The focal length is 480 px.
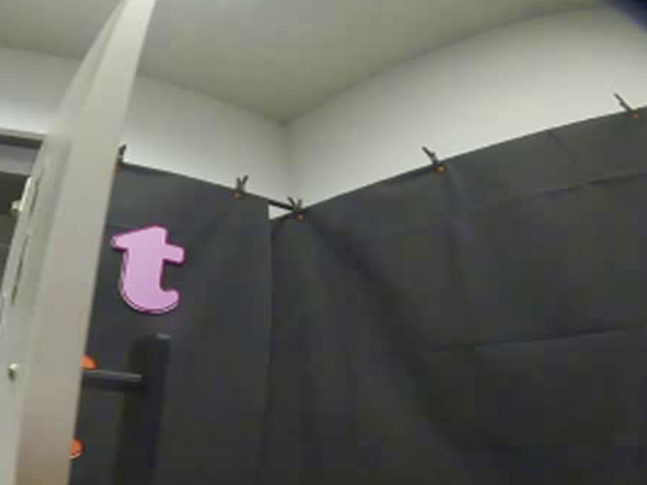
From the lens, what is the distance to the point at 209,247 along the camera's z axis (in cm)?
120.2

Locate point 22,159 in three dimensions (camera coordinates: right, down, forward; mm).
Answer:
(-396, -154, 545)

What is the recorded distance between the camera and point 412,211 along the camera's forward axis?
1.16 meters

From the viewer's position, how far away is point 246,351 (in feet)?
3.76

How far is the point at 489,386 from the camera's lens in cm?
86.1

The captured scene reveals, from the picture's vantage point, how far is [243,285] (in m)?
1.22

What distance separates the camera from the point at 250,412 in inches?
42.91

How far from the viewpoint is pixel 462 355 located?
3.044 feet

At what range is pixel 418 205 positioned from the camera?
1.16 meters

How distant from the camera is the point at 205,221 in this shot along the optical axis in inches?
48.31

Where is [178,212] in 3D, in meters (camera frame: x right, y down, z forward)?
(-0.372, -0.094, 1.186)

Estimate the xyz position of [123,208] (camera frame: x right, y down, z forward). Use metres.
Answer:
(-0.487, -0.110, 1.088)
